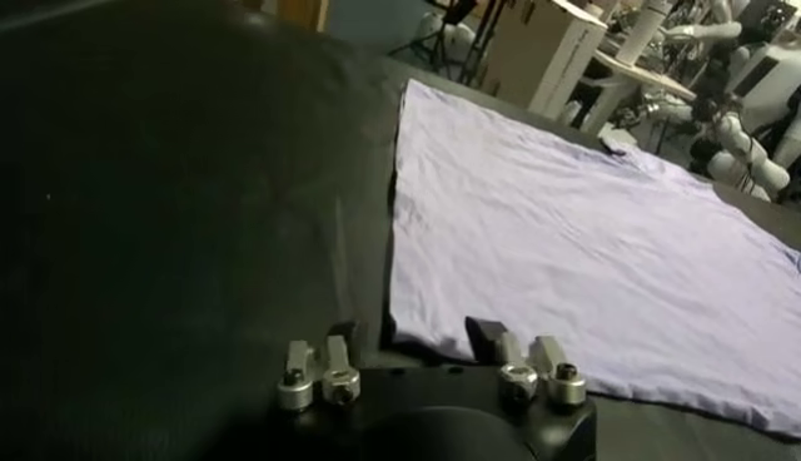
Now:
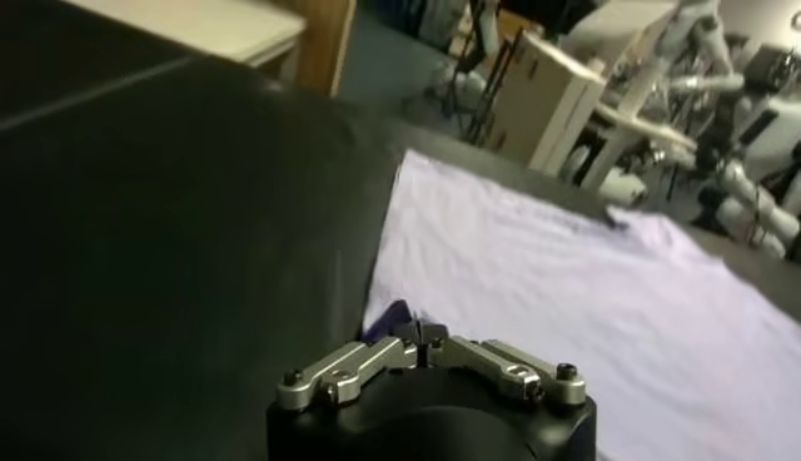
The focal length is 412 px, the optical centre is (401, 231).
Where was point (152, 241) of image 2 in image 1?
[122, 182]
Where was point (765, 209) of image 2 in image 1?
[757, 160]
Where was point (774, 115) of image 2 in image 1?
[773, 63]
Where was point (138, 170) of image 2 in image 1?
[101, 105]
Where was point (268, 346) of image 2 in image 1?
[265, 298]
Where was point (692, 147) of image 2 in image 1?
[691, 96]
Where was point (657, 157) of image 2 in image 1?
[651, 109]
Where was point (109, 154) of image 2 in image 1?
[64, 86]
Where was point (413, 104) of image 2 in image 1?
[401, 53]
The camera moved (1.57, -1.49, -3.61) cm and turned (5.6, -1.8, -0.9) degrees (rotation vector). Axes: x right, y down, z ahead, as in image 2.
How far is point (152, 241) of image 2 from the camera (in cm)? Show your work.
Same point in image 1: (122, 182)
Lens distortion: small
Without the rotation = (122, 182) rotated by (-5.6, 1.8, 0.9) degrees = (143, 219)
Parallax in y = 219 - 241 = -22 px
Pixels from centre = 219 - 231 = -12 px
Depth = (focal length · move down - pixels from centre · move ahead) / parallax = (412 · (-1.49) - (-12) · (-3.61)) / (-22) = (-613.88 - 43.32) / (-22) = -657.2 / (-22) = 29.9 cm
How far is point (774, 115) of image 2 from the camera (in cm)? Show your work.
Same point in image 1: (773, 63)
Lens distortion: small
Without the rotation = (773, 63) rotated by (-5.6, 1.8, 0.9) degrees = (786, 110)
Parallax in x = 786 - 774 = 12 px
Pixels from centre = 786 - 401 = 385 px
Depth = (focal length · move right - pixels from centre · move ahead) / parallax = (412 · 1.57 - 385 · (-3.61)) / 12 = (646.84 - (-1389.85)) / 12 = 2036.69 / 12 = 169.7 cm
